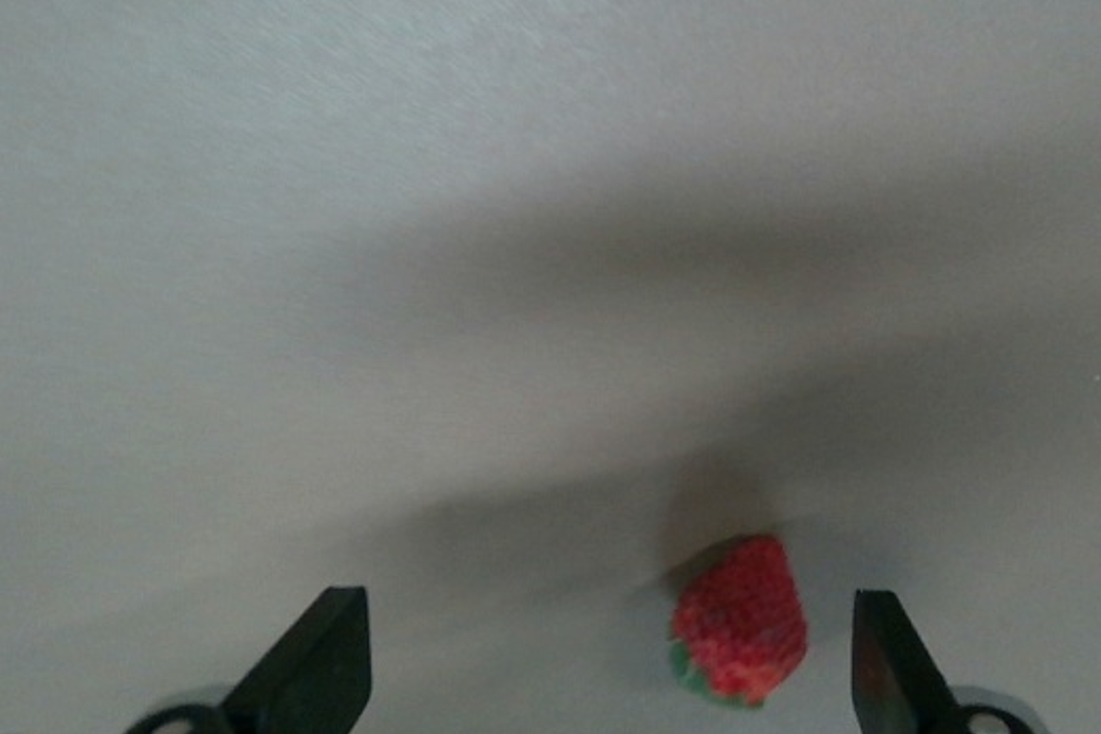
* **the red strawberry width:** 3.4 cm
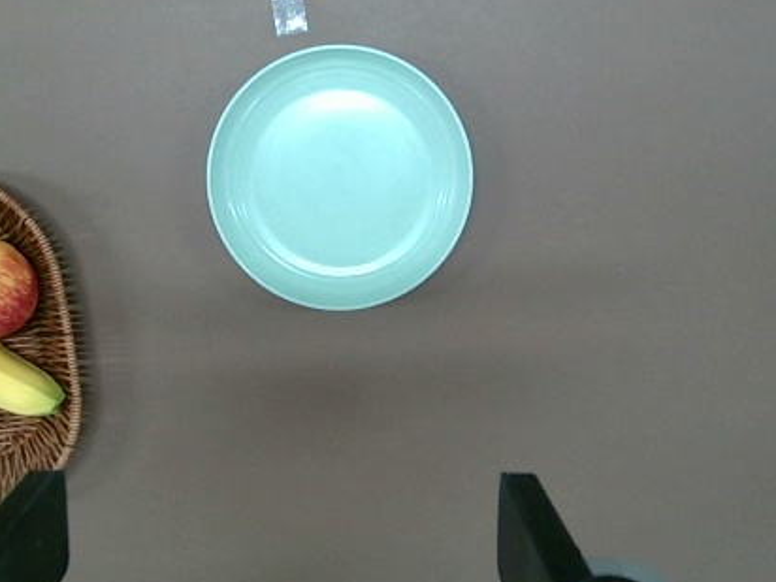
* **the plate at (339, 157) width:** 19.8 cm
